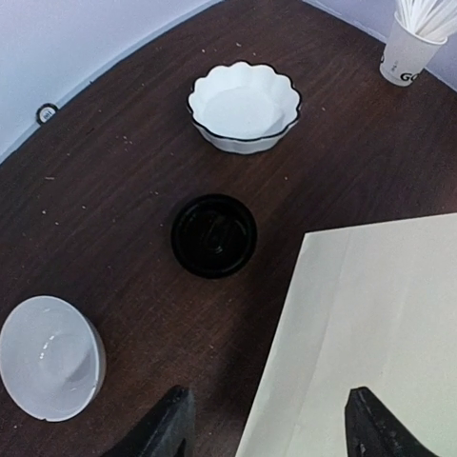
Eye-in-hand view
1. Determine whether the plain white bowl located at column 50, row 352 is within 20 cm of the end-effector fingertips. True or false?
False
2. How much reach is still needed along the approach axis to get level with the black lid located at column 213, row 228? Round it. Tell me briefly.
Close to 25 cm.
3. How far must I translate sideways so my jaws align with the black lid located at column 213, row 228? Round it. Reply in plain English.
6 cm to the left to line up with the black lid located at column 213, row 228.
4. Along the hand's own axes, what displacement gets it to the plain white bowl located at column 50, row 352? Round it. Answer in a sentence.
Using the gripper's own axes, the move from the fingertips to the plain white bowl located at column 50, row 352 is 23 cm to the left, 13 cm down and 13 cm forward.
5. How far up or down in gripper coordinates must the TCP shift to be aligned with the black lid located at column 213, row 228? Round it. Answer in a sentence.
The gripper's vertical error to the black lid located at column 213, row 228, expressed in its own frame, is 4 cm down.
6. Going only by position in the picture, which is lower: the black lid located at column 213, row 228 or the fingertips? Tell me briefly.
The fingertips are lower in the picture.
